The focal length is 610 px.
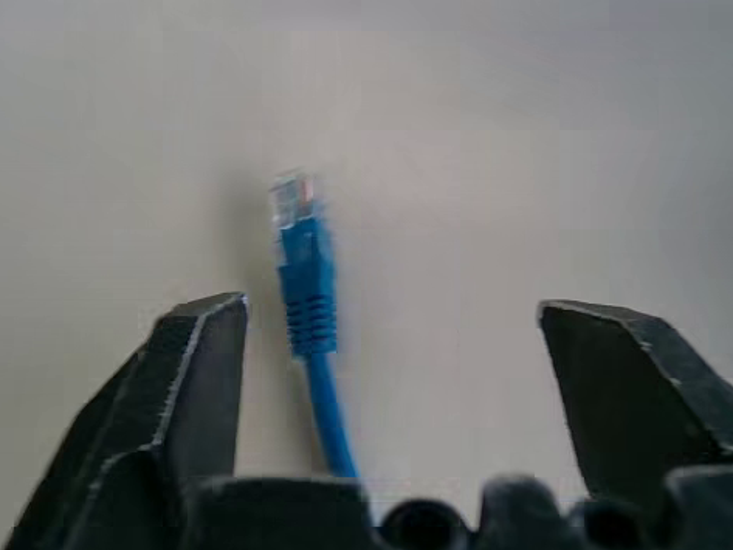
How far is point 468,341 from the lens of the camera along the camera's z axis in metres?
0.133

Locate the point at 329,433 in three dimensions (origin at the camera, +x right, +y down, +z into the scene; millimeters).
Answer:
(-8, 33, 126)

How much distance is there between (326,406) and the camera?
0.129m

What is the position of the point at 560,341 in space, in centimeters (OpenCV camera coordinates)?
(3.2, 1.1, 10.2)

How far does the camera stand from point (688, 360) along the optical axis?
7.1 cm

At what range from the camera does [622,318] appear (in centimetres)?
8.1

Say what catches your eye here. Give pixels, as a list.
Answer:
- blue cable (306, 304)

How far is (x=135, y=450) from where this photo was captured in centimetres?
6.0

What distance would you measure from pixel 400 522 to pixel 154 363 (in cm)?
3.4

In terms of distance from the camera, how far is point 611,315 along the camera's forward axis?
8.5 centimetres

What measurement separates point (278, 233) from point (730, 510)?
4.26 inches

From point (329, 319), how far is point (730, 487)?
9.0 centimetres

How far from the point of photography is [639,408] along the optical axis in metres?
0.074

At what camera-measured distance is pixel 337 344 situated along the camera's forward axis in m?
0.137
